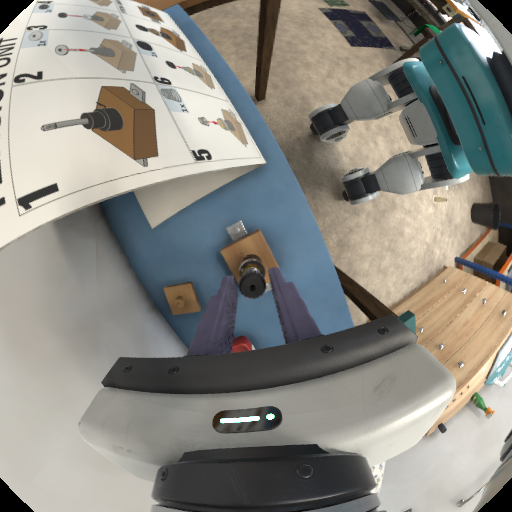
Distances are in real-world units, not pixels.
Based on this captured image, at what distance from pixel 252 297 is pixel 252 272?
0.080ft

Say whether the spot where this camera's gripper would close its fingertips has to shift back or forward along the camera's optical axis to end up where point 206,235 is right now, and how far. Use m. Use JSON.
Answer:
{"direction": "forward", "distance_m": 0.081}

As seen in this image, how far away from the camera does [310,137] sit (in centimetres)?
96.7

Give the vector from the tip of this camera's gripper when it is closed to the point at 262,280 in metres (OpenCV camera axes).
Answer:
(0.009, -0.004, -0.015)

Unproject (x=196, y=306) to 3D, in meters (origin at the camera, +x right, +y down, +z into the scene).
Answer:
(-0.093, 0.079, 0.304)

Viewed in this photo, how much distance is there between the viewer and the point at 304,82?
873mm

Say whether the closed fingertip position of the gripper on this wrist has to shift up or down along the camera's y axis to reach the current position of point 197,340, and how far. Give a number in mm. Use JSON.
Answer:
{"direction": "down", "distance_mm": 19}

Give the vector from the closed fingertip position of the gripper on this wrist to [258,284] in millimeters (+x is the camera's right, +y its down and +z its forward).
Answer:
(6, 0, -15)

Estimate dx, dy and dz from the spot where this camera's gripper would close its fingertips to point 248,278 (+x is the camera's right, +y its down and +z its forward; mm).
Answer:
(-4, -6, -17)

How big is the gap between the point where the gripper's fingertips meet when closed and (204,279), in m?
0.124

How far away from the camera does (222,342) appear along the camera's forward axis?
107 millimetres

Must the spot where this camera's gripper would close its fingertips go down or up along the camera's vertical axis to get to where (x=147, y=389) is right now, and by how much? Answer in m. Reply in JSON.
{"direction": "down", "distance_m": 0.022}

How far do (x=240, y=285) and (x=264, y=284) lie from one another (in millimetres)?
23

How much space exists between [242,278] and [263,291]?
0.078ft

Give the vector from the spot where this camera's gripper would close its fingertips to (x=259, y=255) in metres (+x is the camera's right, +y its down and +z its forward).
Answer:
(0.008, -0.028, 0.062)

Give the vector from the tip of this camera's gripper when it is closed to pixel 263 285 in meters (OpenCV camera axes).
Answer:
(0.010, 0.001, -0.014)

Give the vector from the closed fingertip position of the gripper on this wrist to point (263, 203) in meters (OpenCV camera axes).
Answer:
(0.014, -0.101, 0.073)

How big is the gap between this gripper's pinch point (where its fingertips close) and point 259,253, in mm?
69

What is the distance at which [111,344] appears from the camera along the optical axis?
0.623 feet

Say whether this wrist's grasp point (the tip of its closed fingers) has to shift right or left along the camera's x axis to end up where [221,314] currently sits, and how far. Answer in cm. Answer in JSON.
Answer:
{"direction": "left", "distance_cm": 1.9}
